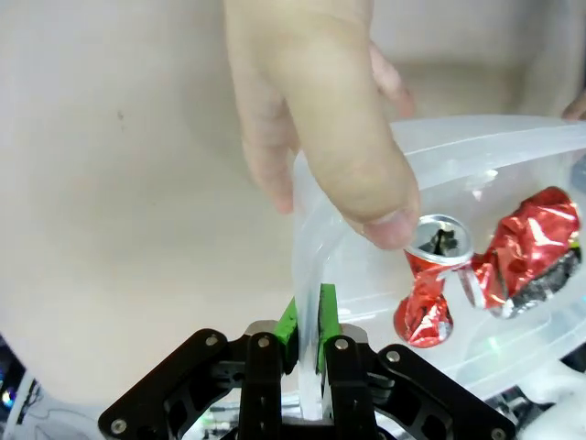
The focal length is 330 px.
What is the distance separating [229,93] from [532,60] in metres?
0.353

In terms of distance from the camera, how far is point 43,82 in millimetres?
228

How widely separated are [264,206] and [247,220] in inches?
0.86

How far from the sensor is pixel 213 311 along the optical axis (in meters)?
0.376

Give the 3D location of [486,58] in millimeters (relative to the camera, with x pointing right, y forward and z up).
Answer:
(209, 283, 179)

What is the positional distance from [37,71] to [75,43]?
50 mm

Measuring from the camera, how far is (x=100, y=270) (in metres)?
0.329

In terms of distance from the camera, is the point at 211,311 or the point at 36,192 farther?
the point at 211,311

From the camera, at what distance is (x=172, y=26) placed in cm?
23.4

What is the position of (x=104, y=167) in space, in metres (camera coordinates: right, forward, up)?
(-0.179, 0.279, 0.055)

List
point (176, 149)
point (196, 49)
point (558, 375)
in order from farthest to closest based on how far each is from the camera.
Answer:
point (558, 375) → point (176, 149) → point (196, 49)

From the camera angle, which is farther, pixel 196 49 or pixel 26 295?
pixel 26 295

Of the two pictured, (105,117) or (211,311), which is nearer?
(105,117)

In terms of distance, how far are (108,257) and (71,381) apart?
0.282 meters

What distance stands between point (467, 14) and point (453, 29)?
28 mm

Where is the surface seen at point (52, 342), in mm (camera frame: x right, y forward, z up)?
(-346, 367, -169)

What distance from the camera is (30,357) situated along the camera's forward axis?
0.377 m

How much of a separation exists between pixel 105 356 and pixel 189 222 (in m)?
0.255

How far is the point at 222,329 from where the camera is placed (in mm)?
392

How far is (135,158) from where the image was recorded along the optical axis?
282mm

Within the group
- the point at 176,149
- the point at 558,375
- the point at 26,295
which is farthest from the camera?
the point at 558,375

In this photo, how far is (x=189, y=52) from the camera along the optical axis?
0.248 metres

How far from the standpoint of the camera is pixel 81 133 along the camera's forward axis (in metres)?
0.260
